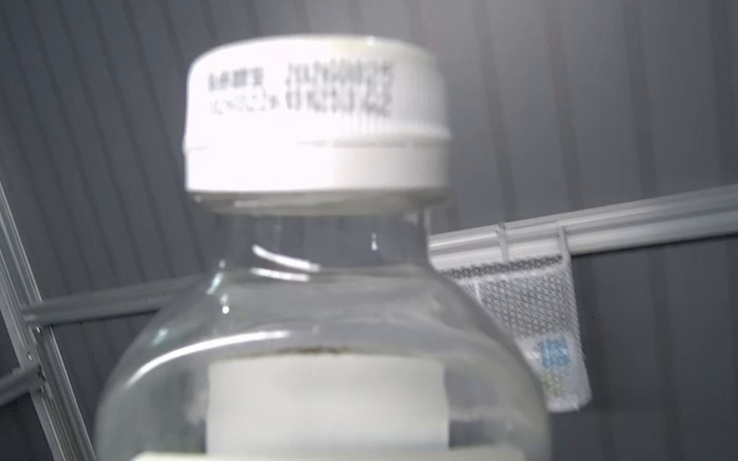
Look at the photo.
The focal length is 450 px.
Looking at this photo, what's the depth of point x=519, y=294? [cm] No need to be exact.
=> 35 centimetres
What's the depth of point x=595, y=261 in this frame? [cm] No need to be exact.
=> 45 centimetres
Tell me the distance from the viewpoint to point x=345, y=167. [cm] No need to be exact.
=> 6 centimetres
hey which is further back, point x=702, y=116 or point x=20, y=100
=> Point x=20, y=100
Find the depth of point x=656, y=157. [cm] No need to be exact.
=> 41 centimetres
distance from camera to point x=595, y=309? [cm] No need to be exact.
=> 45 centimetres
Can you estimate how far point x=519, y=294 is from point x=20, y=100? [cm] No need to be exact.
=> 72 centimetres
